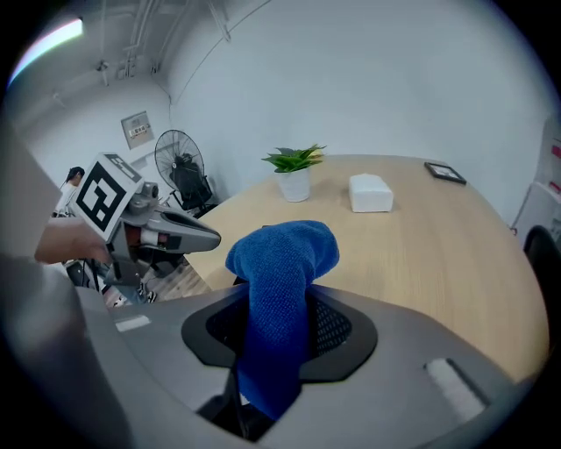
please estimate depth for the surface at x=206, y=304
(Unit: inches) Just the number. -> 2.5
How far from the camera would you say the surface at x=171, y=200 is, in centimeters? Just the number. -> 196.7
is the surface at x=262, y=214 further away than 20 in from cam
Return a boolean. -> False
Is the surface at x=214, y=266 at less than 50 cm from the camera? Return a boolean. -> True
